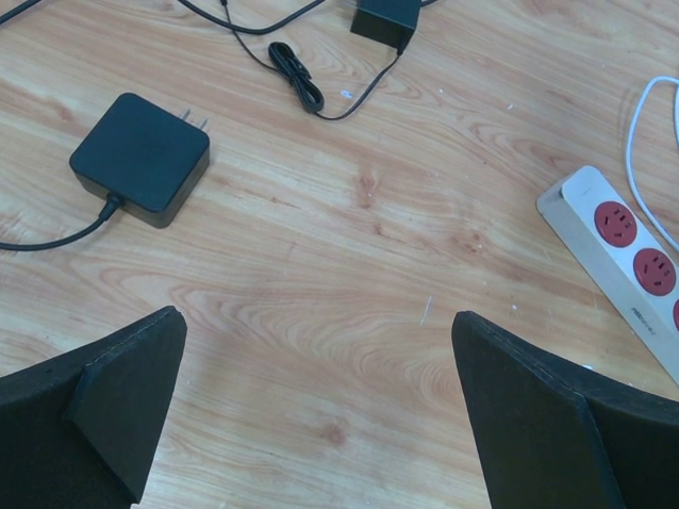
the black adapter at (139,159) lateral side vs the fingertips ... left
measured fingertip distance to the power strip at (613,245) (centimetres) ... 28.7
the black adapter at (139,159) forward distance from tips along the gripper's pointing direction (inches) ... 5.4
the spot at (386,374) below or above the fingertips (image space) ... below
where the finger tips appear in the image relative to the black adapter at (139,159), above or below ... below
